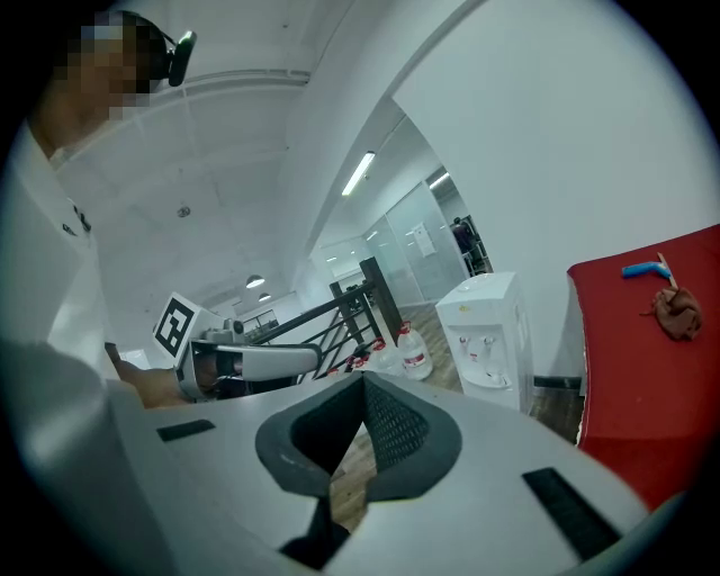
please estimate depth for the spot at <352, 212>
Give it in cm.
440.7 centimeters, roughly.

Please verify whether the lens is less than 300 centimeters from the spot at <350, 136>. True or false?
True

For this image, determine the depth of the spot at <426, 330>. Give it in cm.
The depth is 244.7 centimeters.

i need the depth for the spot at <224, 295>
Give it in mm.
Roughly 4443 millimeters.

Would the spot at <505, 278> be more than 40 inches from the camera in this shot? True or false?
False

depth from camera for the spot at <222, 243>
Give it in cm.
314.2 centimeters.

